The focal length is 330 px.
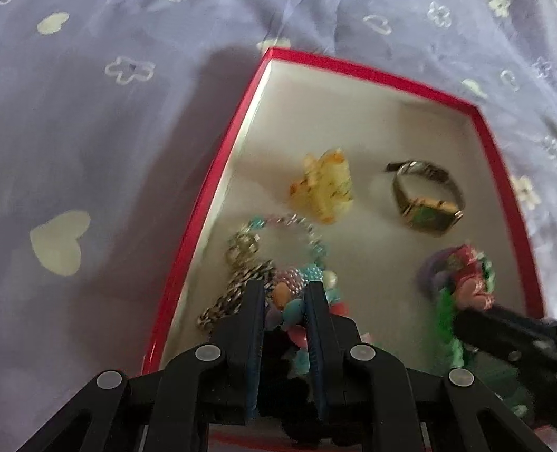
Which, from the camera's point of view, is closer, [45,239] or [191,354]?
[191,354]

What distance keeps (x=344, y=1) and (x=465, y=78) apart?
0.594 feet

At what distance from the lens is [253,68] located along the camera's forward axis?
264 millimetres

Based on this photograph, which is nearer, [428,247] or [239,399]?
[239,399]

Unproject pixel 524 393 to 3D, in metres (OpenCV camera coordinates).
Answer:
(0.121, 0.086, 0.111)

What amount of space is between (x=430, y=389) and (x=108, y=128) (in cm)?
21.9

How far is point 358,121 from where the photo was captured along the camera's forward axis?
0.827 feet

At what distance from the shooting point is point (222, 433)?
111 mm

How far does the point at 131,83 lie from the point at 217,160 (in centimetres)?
11.3

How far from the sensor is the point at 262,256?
0.174 metres

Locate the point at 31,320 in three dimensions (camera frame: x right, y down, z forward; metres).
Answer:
(-0.119, 0.047, 0.119)

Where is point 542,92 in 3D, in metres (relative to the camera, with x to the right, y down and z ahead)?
(0.463, -0.225, 0.393)

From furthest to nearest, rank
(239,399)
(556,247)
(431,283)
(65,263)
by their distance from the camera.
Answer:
1. (556,247)
2. (431,283)
3. (65,263)
4. (239,399)

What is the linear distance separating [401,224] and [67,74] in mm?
281

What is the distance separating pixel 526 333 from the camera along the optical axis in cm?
10.9

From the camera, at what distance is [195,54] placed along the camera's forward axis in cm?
25.3

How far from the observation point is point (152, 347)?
118 millimetres

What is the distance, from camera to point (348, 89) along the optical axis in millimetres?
272

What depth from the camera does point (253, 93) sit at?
8.96 inches

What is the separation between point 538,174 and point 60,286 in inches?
16.77

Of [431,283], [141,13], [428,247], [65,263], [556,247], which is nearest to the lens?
[65,263]

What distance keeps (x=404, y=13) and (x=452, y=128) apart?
21.2cm

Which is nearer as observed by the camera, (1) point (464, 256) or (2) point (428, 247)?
(1) point (464, 256)
